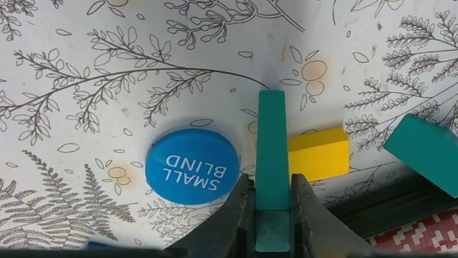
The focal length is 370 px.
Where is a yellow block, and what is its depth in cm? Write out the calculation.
Pixel: (318, 148)
Edge pixels: (314, 132), (323, 178)
Size in the image = sqrt((323 - 314)^2 + (178 - 132)^2) = 47 px
True size ≈ 2.7 cm
Depth = focal length * true size / size in the image = 370 * 2.7 / 47 = 21.3 cm
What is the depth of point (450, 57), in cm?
19.6
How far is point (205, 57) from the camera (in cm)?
17.0
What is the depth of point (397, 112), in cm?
21.1
